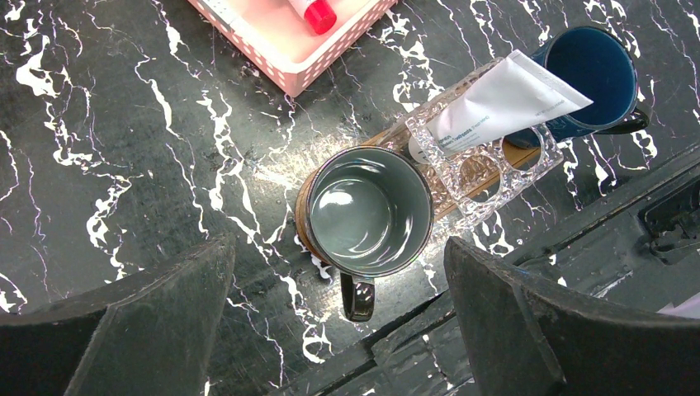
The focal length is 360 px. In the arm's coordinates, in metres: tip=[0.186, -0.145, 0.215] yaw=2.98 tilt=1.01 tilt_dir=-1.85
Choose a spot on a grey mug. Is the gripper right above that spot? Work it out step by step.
Grey mug: pixel (371, 210)
Going straight down, the gripper lands at: (315, 244)
Error right in the picture ≈ 0.060 m
Error up in the picture ≈ 0.031 m
Picture right, in the arm's axes = (cos(yaw), sin(yaw)) = (cos(2.98), sin(2.98)) = (-0.987, 0.161)
Picture up, in the arm's axes = (-sin(yaw), cos(yaw)) = (-0.161, -0.987)
Move = error right × picture right + error up × picture up = 0.060 × (-0.987, 0.161) + 0.031 × (-0.161, -0.987) = (-0.064, -0.021) m
Goal = tip + move = (0.186, -0.145) + (-0.064, -0.021) = (0.122, -0.166) m
Length of the move = √((-0.064)² + (-0.021)²) = 0.067 m
Lined up (within 0.02 m)? 0.067 ≥ 0.02, so no
